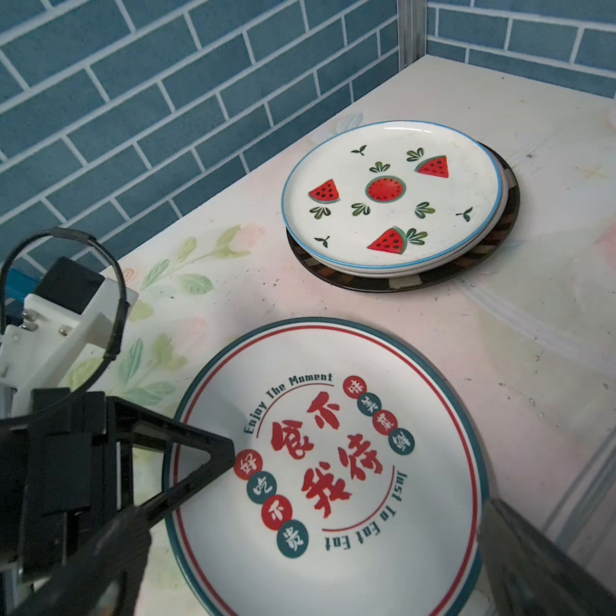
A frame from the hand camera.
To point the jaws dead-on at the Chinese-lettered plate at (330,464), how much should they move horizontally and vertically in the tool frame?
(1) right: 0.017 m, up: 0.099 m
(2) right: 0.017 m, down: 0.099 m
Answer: (2)
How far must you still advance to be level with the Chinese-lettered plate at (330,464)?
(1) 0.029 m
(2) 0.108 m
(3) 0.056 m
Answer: (2)
